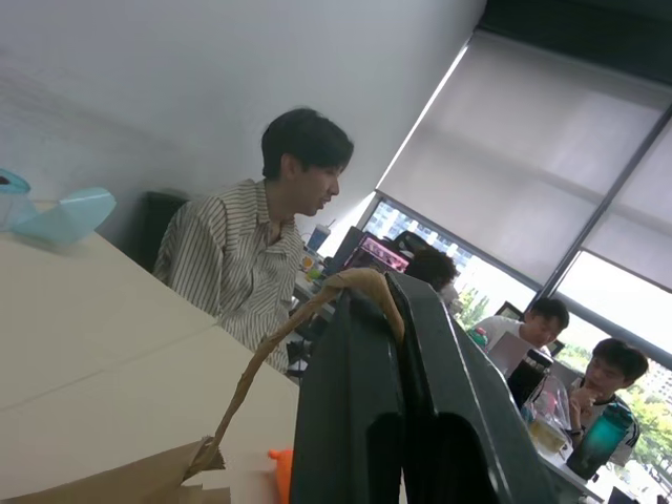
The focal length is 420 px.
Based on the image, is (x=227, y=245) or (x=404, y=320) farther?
(x=227, y=245)

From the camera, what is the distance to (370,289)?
0.077 meters

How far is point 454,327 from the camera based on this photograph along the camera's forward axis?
7.1 centimetres

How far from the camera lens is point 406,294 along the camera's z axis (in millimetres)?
77

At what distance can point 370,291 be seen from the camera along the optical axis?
77 millimetres

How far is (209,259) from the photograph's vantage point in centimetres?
92.1

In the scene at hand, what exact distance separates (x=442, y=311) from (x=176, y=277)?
919mm

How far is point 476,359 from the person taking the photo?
6.6 cm

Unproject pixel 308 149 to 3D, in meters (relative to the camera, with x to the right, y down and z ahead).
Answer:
(-0.062, -0.244, 0.956)

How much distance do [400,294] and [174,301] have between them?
2.357 ft

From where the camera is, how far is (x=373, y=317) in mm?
72

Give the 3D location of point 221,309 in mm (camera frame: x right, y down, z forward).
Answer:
(-264, 126, 962)

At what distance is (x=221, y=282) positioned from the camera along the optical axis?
0.961m

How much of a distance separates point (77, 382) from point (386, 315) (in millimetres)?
474

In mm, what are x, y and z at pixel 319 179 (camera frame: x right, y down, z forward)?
(-36, -181, 987)

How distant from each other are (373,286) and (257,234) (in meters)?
0.963

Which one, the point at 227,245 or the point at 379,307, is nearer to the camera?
the point at 379,307

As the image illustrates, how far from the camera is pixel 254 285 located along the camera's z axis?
104.1 centimetres

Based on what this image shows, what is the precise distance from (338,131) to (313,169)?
111mm
